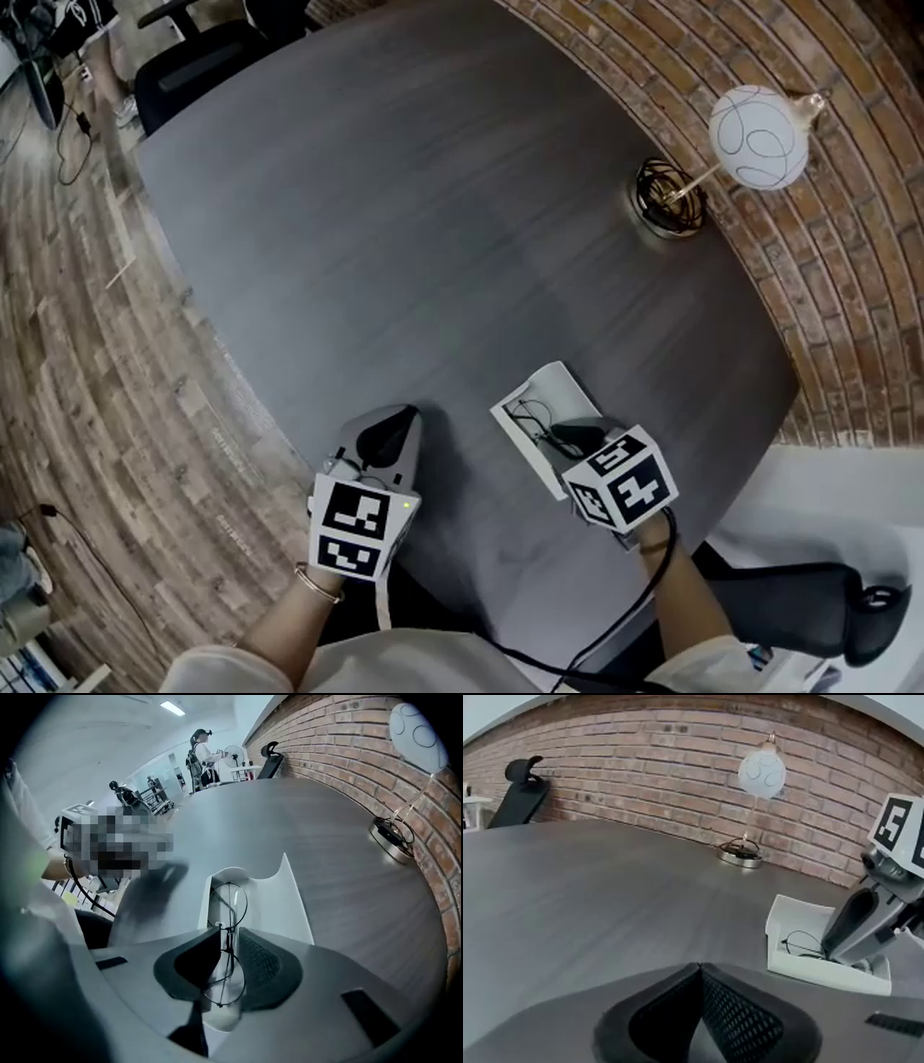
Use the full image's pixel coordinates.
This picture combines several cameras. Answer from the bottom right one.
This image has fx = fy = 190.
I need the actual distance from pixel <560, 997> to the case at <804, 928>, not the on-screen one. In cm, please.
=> Approx. 27.6 centimeters.
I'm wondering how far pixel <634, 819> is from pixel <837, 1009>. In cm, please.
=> Approx. 90.0 centimeters.
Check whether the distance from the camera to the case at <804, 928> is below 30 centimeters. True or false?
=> True.
